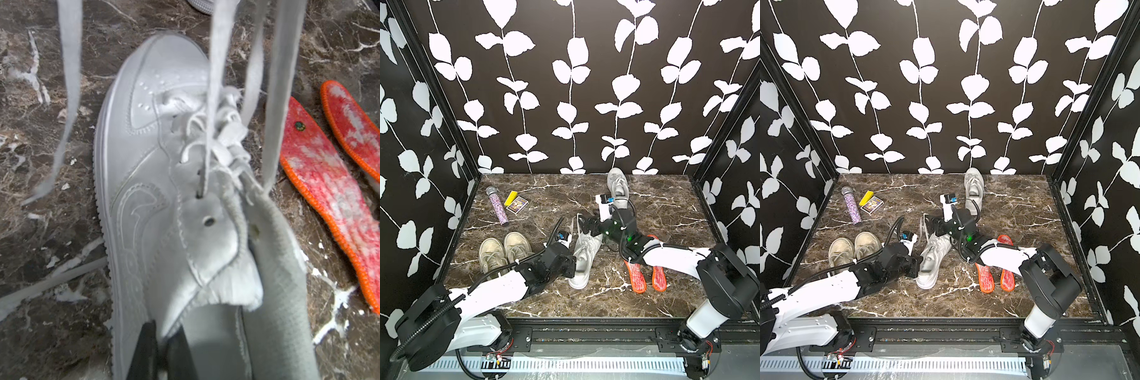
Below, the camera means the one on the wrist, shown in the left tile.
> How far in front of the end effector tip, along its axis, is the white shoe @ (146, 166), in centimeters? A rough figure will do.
The axial distance from the jaws to the white shoe @ (146, 166) is 7 cm.
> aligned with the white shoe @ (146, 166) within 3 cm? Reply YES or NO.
NO.
